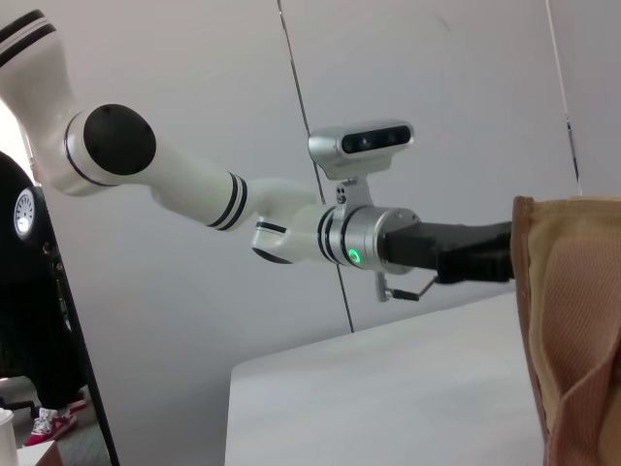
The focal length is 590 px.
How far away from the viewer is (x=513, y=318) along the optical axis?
789 millimetres

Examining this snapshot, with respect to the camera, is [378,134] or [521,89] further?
[521,89]

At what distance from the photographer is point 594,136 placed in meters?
0.895

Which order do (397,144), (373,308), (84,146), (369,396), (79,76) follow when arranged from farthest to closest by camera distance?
(373,308) → (79,76) → (369,396) → (397,144) → (84,146)

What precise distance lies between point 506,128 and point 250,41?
0.411m

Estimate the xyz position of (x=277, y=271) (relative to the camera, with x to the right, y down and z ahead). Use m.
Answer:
(-0.061, 0.056, 0.887)

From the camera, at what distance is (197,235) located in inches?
34.10

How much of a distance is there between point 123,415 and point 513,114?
746 millimetres

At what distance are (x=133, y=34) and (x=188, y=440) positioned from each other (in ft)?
1.949

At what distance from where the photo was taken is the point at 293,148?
86.5cm

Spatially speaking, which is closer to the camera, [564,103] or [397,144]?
[397,144]

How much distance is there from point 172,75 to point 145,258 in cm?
26.5

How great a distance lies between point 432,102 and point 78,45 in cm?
51.0

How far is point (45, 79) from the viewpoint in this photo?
1.487ft

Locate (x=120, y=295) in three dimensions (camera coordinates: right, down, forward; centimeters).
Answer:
(-28.6, 8.9, 86.0)

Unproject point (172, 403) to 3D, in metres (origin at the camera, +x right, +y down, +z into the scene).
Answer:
(-0.216, 0.253, 0.884)

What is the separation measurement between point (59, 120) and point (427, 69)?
0.580m

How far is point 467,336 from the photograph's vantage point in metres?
0.765

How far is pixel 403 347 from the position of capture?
2.555 ft

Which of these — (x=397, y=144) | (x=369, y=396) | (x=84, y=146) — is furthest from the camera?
(x=369, y=396)

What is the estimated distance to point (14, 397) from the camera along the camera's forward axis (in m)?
2.701

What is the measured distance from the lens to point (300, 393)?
695mm

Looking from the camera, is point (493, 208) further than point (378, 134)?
Yes
